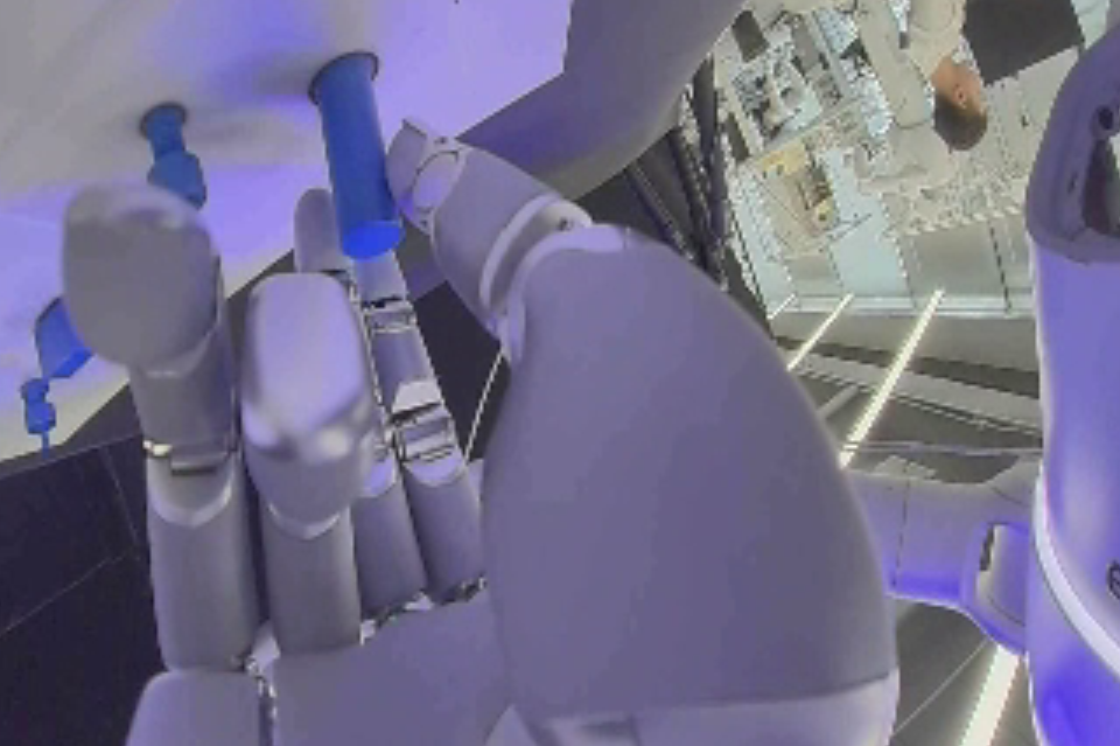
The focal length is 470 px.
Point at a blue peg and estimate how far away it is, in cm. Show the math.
Pixel: (351, 155)
Endpoints: (340, 58), (369, 259)
Size in the image = sqrt((369 - 340)**2 + (259 - 58)**2) = 203 px
Real size ~ 4.6 cm
Depth = focal length * real size / size in the image = 470 * 4.6 / 203 = 10.7 cm
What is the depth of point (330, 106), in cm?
11.4
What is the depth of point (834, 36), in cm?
247.2
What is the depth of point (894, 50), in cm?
209.0
